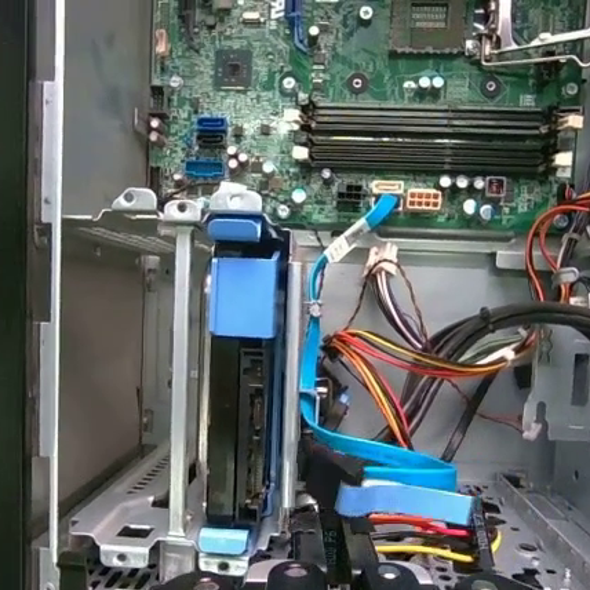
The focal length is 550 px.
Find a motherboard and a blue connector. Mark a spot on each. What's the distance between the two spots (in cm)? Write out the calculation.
Motherboard: at (324, 104), depth ≈ 30.6 cm
Blue connector: at (199, 168), depth ≈ 31.5 cm
Difference across the image ≈ 8.0 cm
Depth difference = 31.5 - 30.6 = 0.9 cm
Straight-line distance = √(difference across the image² + depth difference²) = √(8.0² + 0.9²) = 8.1 cm
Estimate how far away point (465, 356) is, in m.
0.291
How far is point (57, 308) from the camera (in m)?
0.176
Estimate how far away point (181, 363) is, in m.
0.187
